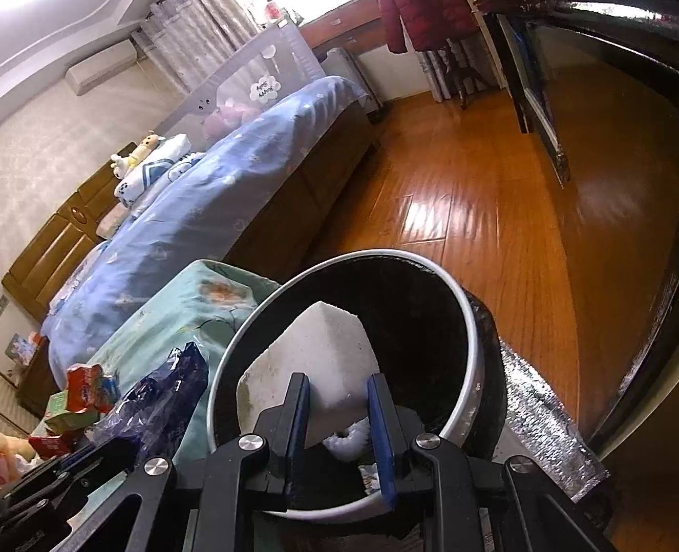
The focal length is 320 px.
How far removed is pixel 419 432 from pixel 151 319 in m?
0.37

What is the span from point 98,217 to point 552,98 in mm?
2763

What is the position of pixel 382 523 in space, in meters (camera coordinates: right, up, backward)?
(0.024, -0.131, -0.129)

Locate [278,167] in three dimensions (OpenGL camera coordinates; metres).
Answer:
(-0.195, 0.355, -0.977)

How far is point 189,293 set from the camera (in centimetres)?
33.4

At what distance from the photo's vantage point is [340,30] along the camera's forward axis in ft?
5.88

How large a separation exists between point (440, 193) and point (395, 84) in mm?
1497

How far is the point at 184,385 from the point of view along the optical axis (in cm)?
15.9

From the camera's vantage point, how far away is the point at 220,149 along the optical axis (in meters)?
0.94

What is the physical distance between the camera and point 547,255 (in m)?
0.68

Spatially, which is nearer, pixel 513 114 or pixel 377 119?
pixel 513 114

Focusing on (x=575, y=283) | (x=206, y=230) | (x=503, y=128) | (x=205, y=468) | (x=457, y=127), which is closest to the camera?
(x=205, y=468)

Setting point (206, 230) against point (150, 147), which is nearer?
point (206, 230)

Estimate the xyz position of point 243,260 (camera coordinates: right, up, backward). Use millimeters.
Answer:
(-272, 47, -869)

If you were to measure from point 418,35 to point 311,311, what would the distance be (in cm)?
185.7

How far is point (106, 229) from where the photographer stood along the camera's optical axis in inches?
75.57

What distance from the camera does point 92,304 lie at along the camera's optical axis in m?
0.54

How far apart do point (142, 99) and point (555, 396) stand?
3.48 meters

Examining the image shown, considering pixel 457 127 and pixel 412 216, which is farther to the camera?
pixel 457 127

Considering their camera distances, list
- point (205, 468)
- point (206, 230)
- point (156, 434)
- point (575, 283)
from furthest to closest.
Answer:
point (206, 230) > point (575, 283) > point (156, 434) > point (205, 468)

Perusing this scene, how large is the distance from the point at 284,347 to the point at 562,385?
566 mm

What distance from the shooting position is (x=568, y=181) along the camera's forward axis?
1.055 ft

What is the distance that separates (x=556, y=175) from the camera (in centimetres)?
45.4
